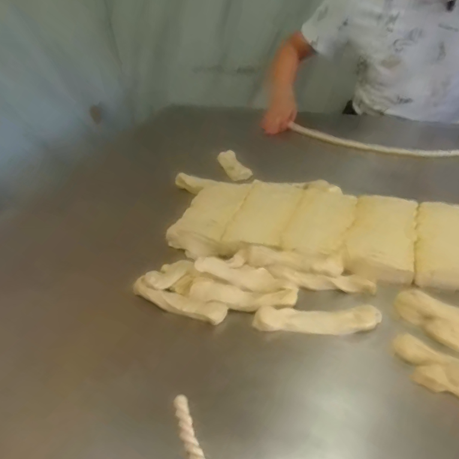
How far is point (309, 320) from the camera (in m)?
0.534
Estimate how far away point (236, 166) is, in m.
0.889
